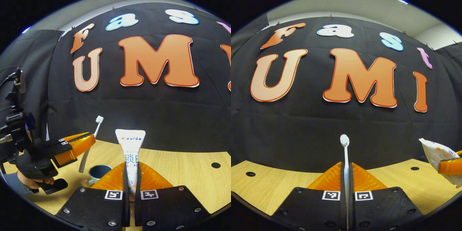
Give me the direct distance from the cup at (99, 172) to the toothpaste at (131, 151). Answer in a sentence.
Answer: The direct distance between the cup at (99, 172) and the toothpaste at (131, 151) works out to 0.210 m.
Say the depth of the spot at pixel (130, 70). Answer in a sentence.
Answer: Measured from the camera, the spot at pixel (130, 70) is 0.437 m away.
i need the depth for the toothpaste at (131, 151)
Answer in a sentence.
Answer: Seen from the camera, the toothpaste at (131, 151) lies at a depth of 0.143 m.
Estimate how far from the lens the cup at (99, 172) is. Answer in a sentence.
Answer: The camera sees the cup at (99, 172) at a depth of 0.275 m.
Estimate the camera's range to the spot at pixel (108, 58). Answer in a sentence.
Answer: The range from the camera to the spot at pixel (108, 58) is 0.481 m.
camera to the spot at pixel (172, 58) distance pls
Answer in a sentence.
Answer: The z-distance from the camera to the spot at pixel (172, 58) is 0.316 m.
